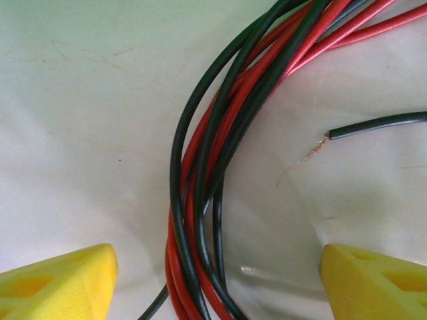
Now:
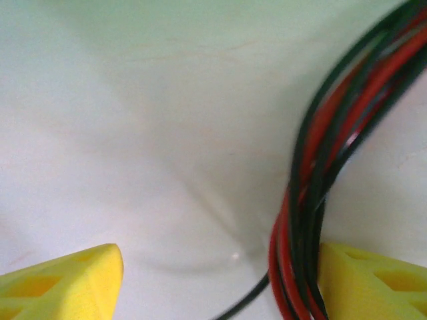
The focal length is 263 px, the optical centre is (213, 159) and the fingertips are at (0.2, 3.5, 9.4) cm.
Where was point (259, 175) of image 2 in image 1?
[151, 183]
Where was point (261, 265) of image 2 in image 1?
[162, 275]
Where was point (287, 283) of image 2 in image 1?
[177, 287]
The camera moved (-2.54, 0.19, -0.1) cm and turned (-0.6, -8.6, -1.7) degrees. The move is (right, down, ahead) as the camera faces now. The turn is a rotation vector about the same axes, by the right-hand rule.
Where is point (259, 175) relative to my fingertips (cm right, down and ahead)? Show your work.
In image 1: (151, 183)
Lens distortion: small
With the camera's turn undone = (151, 183) rotated by (0.6, 8.6, 1.7) degrees = (191, 178)
Disparity in x = 191 - 259 = -68 px
Pixels from centre = 191 - 213 = -22 px
Depth = (focal length * move right - pixels from centre * move ahead) / disparity = (263 * (-2.54) - (-22) * (-0.1)) / (-68) = (-668.02 - 2.2) / (-68) = -670.22 / (-68) = 9.9 cm
Right of the camera = (x - centre x) * depth / focal length = (259 - 213) * 9.9 / 263 = 1.7 cm
Down from the camera = (y - centre y) * depth / focal length = (175 - 159) * 9.9 / 263 = 0.6 cm
From the fingertips = (right, down, depth) - fingertips = (1.7, 0.6, 9.9) - (0.2, 3.5, 9.4) = (1.5, -2.9, 0.5) cm
If I closed now, would that point be between the fingertips? no
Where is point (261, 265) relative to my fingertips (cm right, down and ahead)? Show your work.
In image 1: (162, 275)
Lens distortion: small
With the camera's turn undone = (162, 275) rotated by (0.6, 8.6, 1.7) degrees = (199, 269)
Disparity in x = 199 - 261 = -62 px
Pixels from centre = 199 - 213 = -14 px
Depth = (focal length * move right - pixels from centre * move ahead) / disparity = (263 * (-2.54) - (-14) * (-0.1)) / (-62) = (-668.02 - 1.4) / (-62) = -669.42 / (-62) = 10.8 cm
Right of the camera = (x - centre x) * depth / focal length = (261 - 213) * 10.8 / 263 = 2.0 cm
Down from the camera = (y - centre y) * depth / focal length = (265 - 159) * 10.8 / 263 = 4.4 cm
From the fingertips = (right, down, depth) - fingertips = (2.0, 4.4, 10.8) - (0.2, 3.5, 9.4) = (1.8, 0.9, 1.4) cm
If I closed now, would that point be between the fingertips? maybe
